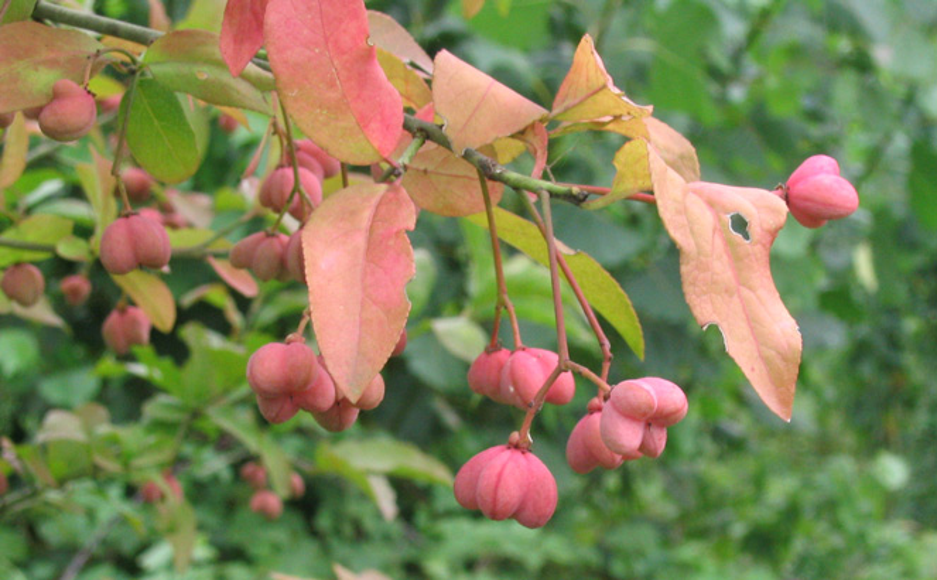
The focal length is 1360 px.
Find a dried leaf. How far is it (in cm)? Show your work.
Position in the image: (735, 276)
Opposite edges: (653, 154), (789, 418)
Span in pixels = √((789 - 653)² + (418 - 154)²) = 297 px
Actual span ≈ 3.4 cm
Depth = focal length × actual span / span in pixels = 1360 × 3.4 / 297 = 15.6 cm
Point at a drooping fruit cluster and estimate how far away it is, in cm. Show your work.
Position in the image: (626, 425)
Opposite edges: (567, 460), (681, 389)
Span in pixels = √((681 - 567)² + (460 - 389)²) = 134 px
Actual span ≈ 1.7 cm
Depth = focal length × actual span / span in pixels = 1360 × 1.7 / 134 = 17.3 cm
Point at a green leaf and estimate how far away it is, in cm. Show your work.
Position in the image: (580, 269)
Opposite edges: (475, 214), (643, 337)
Span in pixels = √((643 - 475)² + (337 - 214)²) = 208 px
Actual span ≈ 2.9 cm
Depth = focal length × actual span / span in pixels = 1360 × 2.9 / 208 = 19.0 cm
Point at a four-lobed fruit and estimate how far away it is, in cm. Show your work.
Position in the image: (508, 485)
Opposite edges: (457, 473), (556, 498)
Span in pixels = √((556 - 457)² + (498 - 473)²) = 102 px
Actual span ≈ 1.3 cm
Depth = focal length × actual span / span in pixels = 1360 × 1.3 / 102 = 17.3 cm
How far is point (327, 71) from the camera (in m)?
0.160
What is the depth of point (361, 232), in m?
0.159
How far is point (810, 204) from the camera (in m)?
0.174
